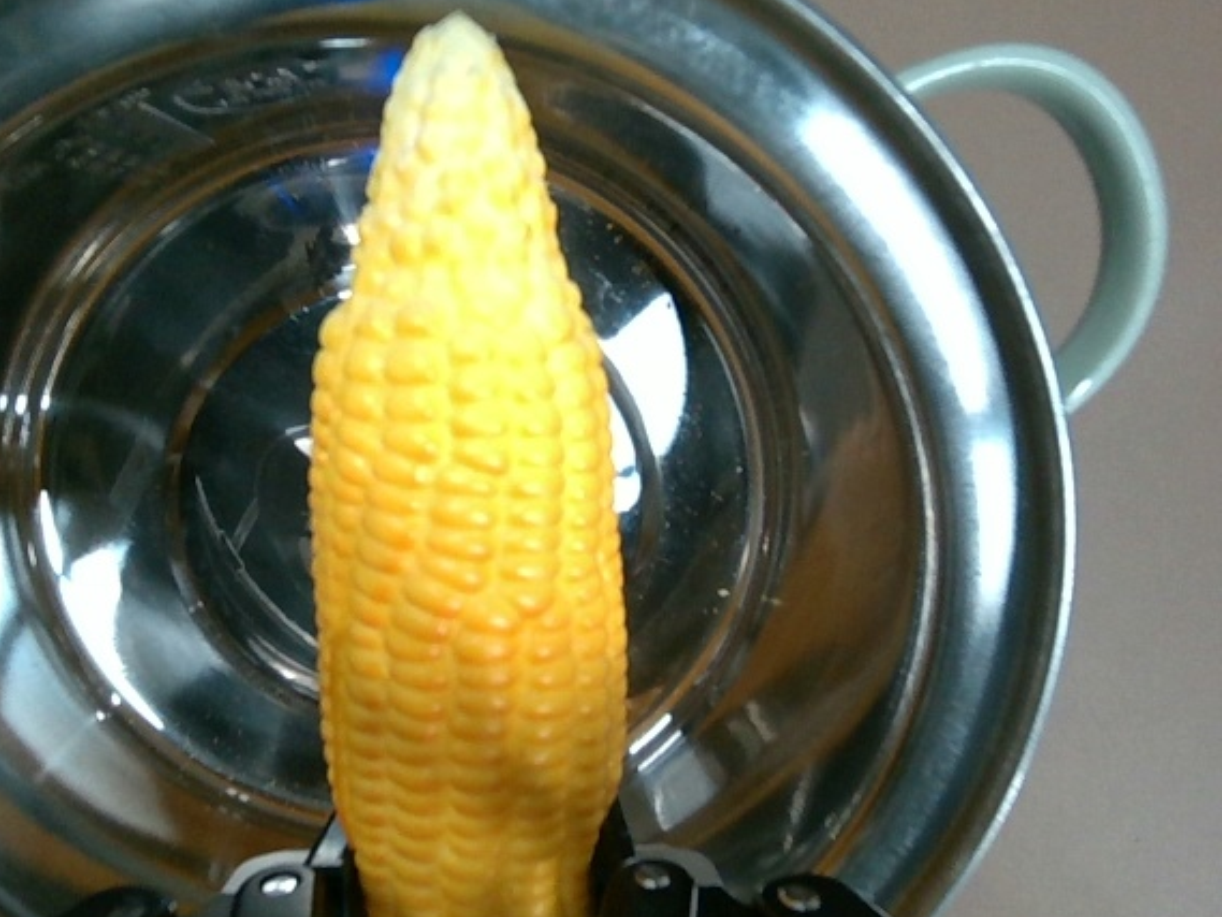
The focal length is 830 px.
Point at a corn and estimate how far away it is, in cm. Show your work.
Pixel: (464, 572)
Edges: (313, 525), (611, 506)
Size in pixels = sqrt((611 - 313)**2 + (525 - 506)**2) = 299 px
True size ~ 4.4 cm
Depth = focal length * true size / size in pixels = 830 * 4.4 / 299 = 12.2 cm
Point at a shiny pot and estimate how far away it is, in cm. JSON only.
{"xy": [108, 177], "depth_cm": 16.4}
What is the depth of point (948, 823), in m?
0.155
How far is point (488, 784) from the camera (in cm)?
12.1
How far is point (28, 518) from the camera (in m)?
0.204
